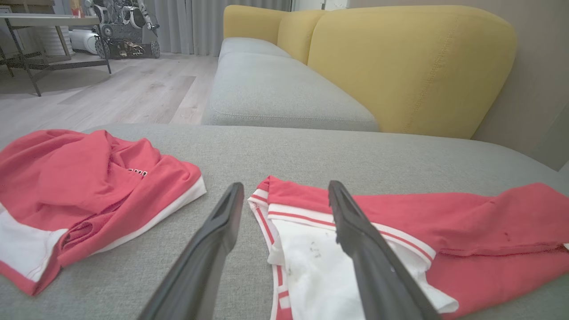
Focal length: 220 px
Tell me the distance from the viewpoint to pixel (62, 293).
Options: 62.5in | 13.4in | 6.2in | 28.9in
6.2in
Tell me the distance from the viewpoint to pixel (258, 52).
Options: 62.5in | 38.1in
62.5in
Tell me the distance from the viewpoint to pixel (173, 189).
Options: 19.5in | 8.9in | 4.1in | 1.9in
8.9in
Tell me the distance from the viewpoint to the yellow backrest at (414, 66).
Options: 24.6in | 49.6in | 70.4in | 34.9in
24.6in
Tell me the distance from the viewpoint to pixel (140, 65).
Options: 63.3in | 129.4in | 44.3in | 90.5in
90.5in
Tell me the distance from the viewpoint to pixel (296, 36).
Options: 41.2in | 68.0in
68.0in
